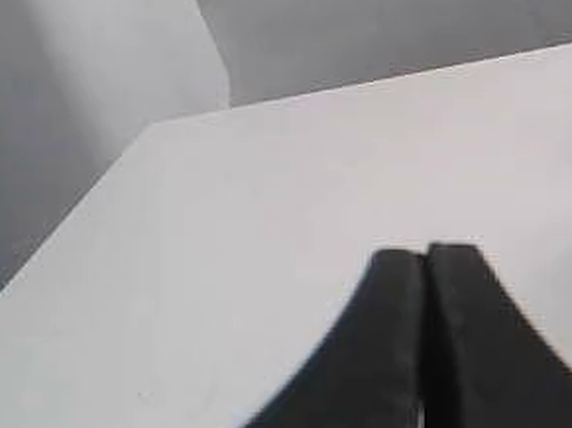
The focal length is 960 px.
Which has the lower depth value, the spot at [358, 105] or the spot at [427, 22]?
spot at [358, 105]
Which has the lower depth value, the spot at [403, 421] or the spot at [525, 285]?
spot at [403, 421]
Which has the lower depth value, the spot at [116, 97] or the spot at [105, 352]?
spot at [105, 352]
